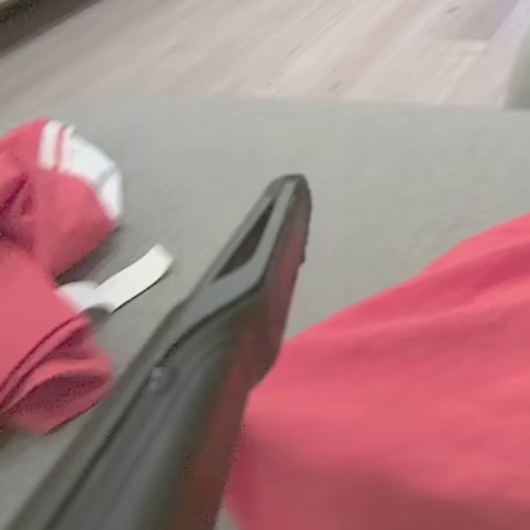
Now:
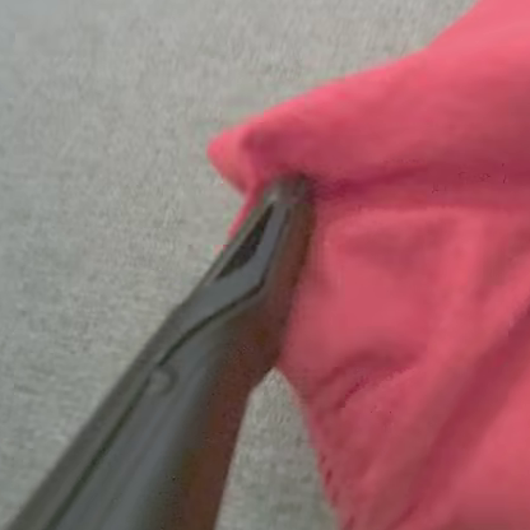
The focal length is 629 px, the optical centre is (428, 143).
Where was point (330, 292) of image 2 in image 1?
out of view
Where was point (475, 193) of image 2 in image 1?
out of view
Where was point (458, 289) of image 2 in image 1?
out of view
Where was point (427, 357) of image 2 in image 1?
out of view
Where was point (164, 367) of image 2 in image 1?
on the gripper
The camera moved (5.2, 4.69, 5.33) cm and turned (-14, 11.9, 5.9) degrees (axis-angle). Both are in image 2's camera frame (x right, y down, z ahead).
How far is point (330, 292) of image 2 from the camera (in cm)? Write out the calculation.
Match in image 1: out of view, so can't triangulate
Estimated depth ≈ 10.9 cm
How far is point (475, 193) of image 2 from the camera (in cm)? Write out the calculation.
Match in image 1: out of view, so can't triangulate
Estimated depth ≈ 11.9 cm
